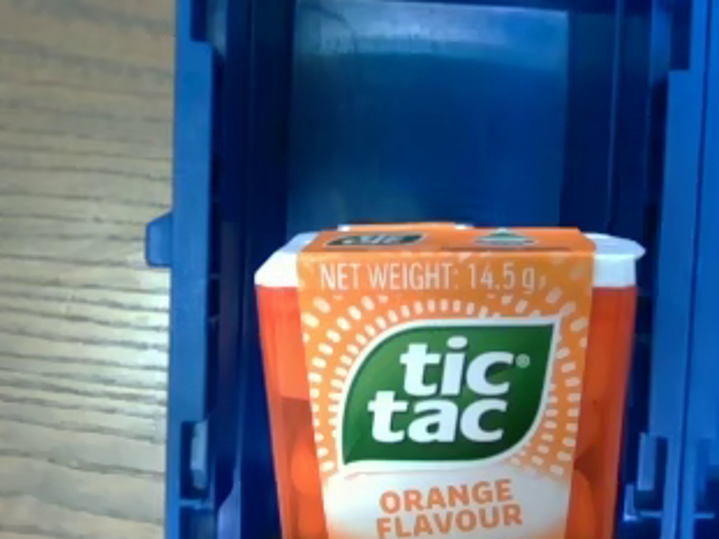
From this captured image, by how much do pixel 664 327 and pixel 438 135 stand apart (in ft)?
0.34

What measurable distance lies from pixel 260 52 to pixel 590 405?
13.8 cm

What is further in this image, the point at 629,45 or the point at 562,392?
the point at 629,45

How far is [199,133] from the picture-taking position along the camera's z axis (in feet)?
0.47

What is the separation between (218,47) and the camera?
15.1cm

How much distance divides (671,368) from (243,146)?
0.334 ft

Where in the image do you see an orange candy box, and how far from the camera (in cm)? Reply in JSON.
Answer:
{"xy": [449, 466], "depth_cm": 7.1}

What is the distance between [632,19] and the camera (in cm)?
16.3

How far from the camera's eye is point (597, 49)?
18.9 cm

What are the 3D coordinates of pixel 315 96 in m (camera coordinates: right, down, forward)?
(-0.012, -0.050, 0.224)

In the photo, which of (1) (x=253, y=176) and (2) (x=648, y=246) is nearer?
(2) (x=648, y=246)

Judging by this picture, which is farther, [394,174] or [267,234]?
[394,174]

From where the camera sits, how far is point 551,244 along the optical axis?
0.07m

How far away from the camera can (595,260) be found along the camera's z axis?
67 millimetres

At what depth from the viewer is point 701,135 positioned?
0.448ft

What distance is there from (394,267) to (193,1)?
97 mm

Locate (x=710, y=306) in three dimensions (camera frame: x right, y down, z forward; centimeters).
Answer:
(6.7, 0.7, 13.7)

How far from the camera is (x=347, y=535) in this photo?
0.07 metres
